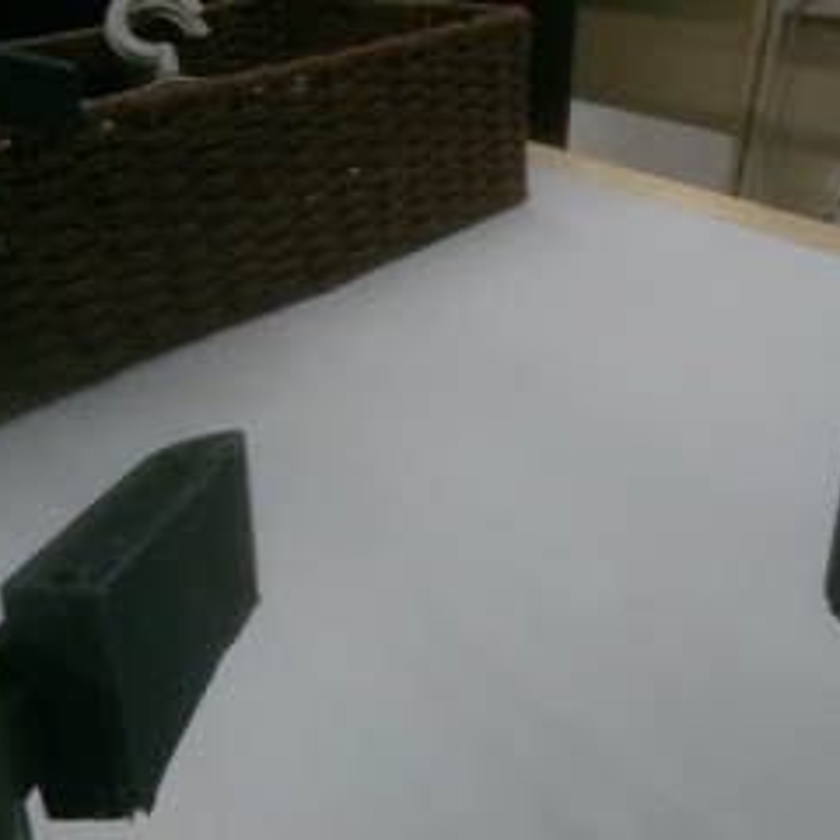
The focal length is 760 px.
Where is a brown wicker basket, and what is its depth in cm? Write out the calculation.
Position in the image: (243, 183)
Opposite edges: (144, 92), (248, 317)
Size in pixels = sqrt((248 - 144)**2 + (317 - 92)**2) = 248 px
Physical size ~ 11.8 cm
Depth = focal length * physical size / size in pixels = 760 * 11.8 / 248 = 36.2 cm
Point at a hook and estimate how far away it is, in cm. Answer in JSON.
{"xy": [155, 57], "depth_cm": 49.6}
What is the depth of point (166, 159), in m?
0.345
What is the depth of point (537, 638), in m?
0.240
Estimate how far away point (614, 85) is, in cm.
189.7
